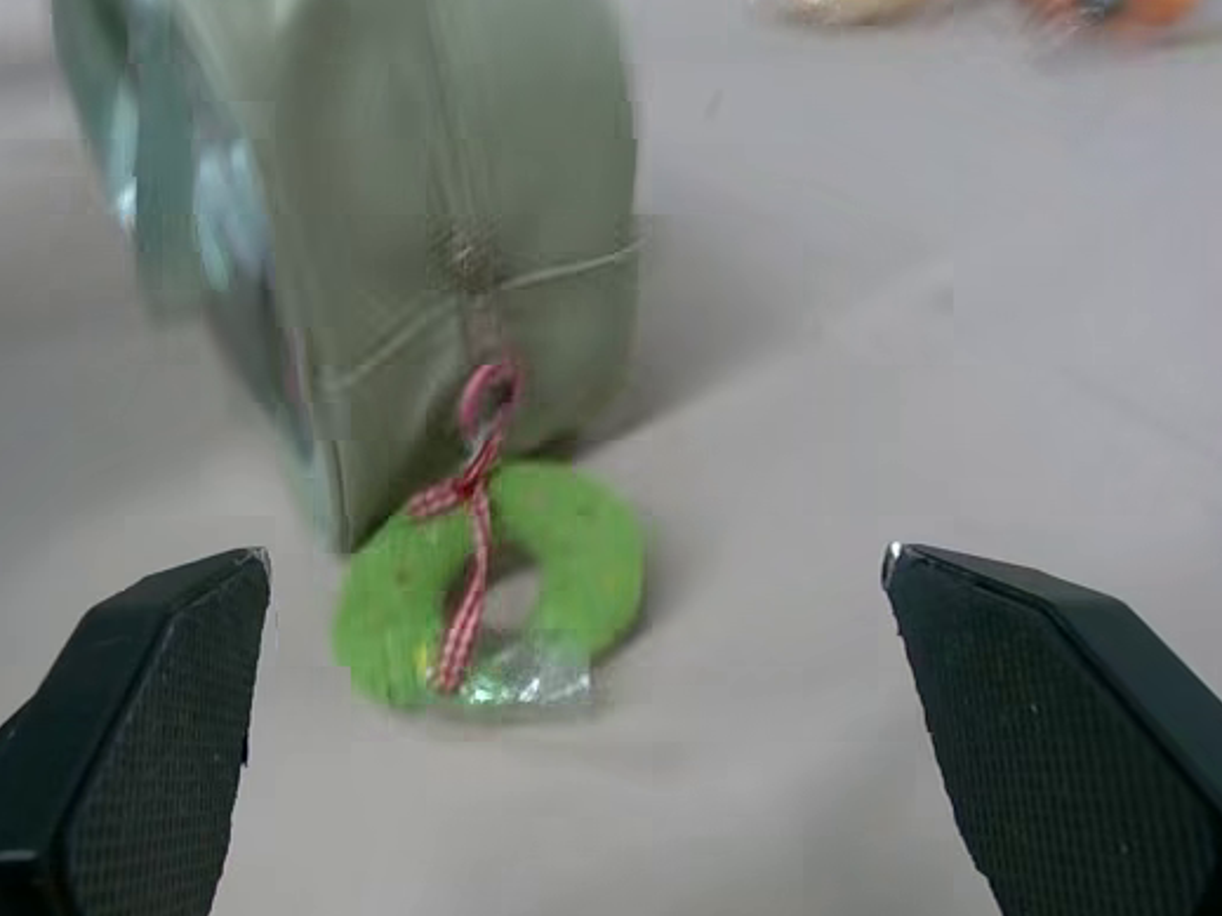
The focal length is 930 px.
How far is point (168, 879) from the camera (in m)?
0.071
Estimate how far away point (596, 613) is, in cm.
22.5
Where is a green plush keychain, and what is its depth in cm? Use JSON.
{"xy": [410, 655], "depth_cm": 21.8}
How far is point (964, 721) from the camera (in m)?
0.088
